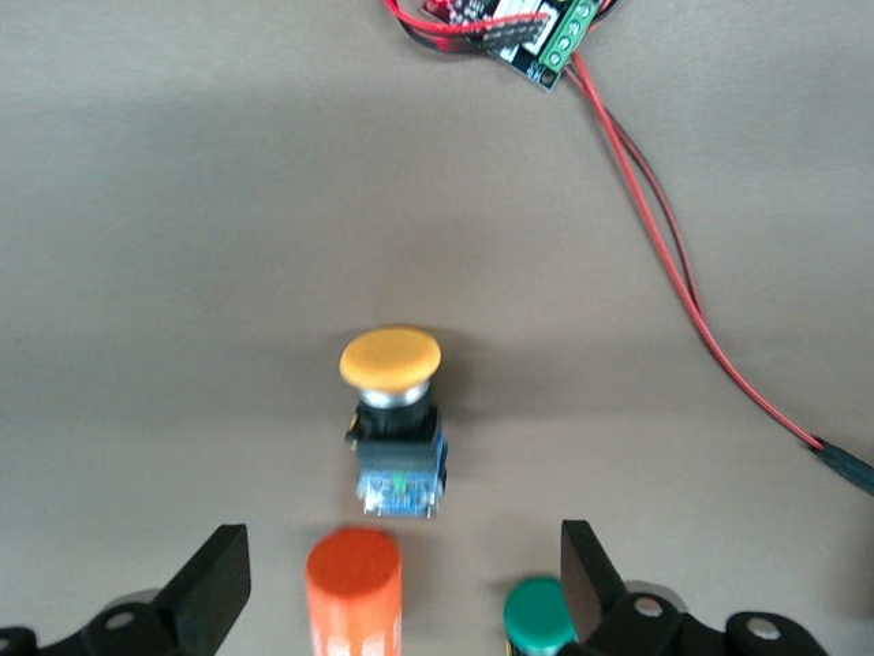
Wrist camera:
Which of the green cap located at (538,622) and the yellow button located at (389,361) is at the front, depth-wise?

The yellow button is nearer.

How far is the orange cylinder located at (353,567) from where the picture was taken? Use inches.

I'd estimate 10.0 in.

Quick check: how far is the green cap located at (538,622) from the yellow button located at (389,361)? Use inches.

Approximately 6.3 in.

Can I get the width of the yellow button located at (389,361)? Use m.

Best guess: 0.039 m.

